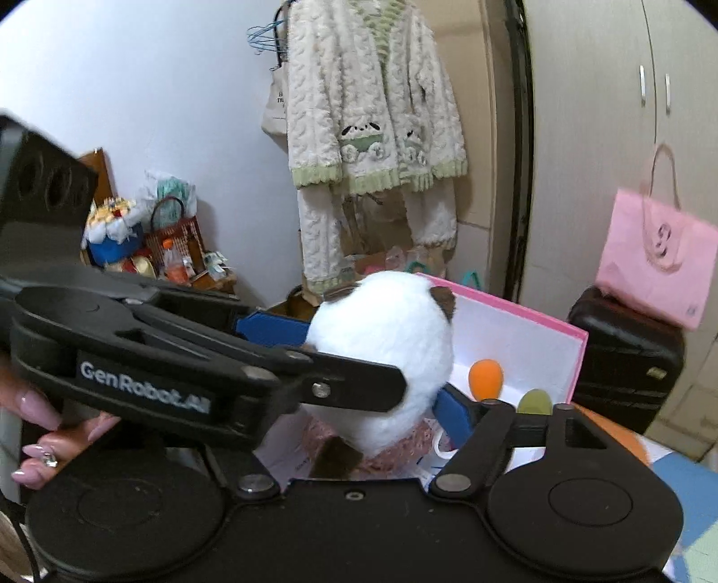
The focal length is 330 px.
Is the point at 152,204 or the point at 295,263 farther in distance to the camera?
the point at 295,263

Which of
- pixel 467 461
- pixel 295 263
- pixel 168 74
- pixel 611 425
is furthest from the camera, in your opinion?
pixel 295 263

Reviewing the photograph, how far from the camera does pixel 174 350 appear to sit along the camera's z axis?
7.4 centimetres

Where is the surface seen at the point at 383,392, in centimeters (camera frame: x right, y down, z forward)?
(1.1, 3.0, 12.0)

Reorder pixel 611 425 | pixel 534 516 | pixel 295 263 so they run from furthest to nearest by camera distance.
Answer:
pixel 295 263, pixel 611 425, pixel 534 516

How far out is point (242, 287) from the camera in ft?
4.788

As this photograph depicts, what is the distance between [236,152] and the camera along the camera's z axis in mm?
1188

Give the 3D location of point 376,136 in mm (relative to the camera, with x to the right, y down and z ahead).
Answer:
(60, -457, 787)

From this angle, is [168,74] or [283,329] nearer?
[283,329]

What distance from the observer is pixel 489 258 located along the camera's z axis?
113.1 centimetres

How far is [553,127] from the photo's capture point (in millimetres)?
668

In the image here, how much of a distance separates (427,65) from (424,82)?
2.27 inches

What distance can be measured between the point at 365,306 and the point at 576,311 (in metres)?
0.787

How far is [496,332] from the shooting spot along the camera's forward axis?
33.4 centimetres

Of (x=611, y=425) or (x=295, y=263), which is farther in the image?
(x=295, y=263)

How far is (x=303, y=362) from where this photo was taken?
0.098m

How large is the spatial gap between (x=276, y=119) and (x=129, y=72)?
642mm

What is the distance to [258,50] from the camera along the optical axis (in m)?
0.915

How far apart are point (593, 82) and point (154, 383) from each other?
38.68 inches

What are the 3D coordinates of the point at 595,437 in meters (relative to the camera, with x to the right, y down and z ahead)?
(0.062, 0.032, 0.064)

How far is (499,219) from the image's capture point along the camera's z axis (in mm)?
1064

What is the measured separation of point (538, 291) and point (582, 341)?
773 mm

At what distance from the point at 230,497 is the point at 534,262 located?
1.039 metres
